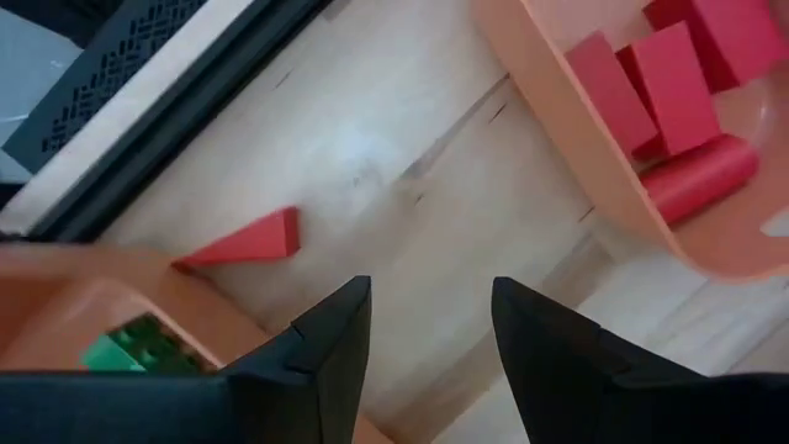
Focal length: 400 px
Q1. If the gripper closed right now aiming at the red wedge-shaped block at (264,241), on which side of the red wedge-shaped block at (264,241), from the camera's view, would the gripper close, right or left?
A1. Right.

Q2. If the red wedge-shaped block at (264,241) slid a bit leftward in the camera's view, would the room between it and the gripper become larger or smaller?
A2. Larger.

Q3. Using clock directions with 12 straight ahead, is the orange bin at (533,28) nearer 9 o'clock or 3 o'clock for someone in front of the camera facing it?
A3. 9 o'clock.

